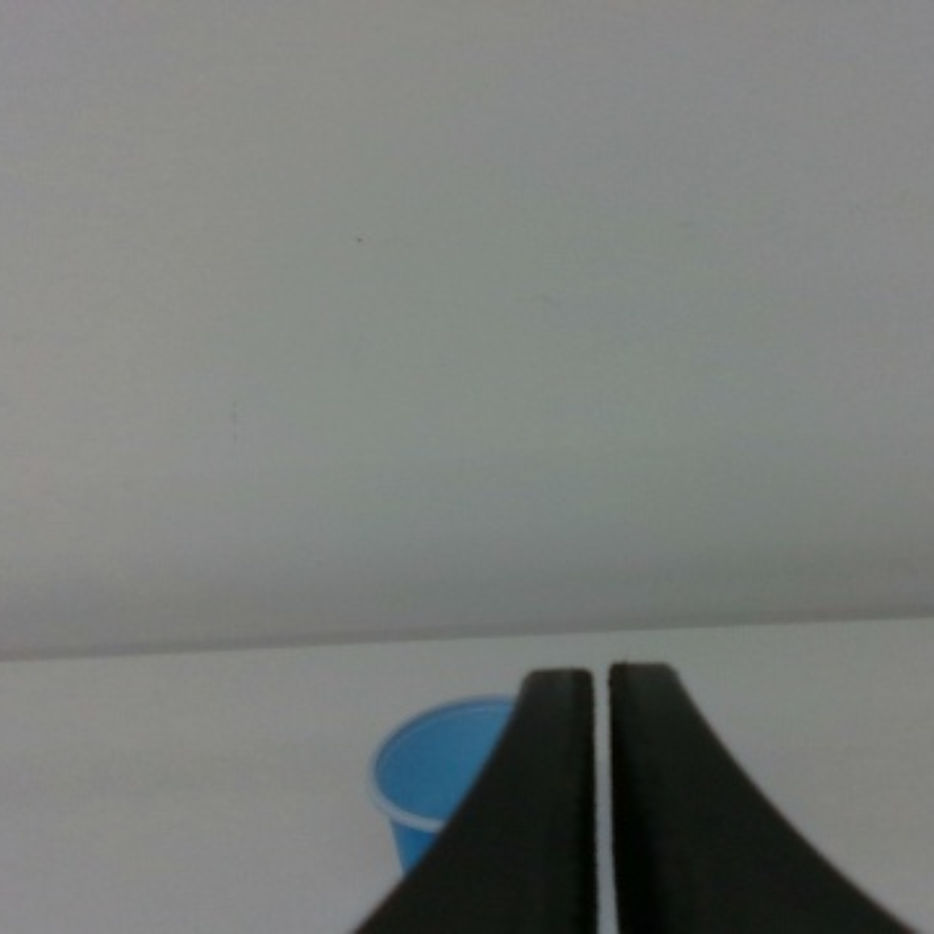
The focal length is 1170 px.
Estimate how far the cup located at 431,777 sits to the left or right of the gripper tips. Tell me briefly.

Just about 2.0 in to the left.

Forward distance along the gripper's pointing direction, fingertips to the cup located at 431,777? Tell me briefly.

9.3 in or so.

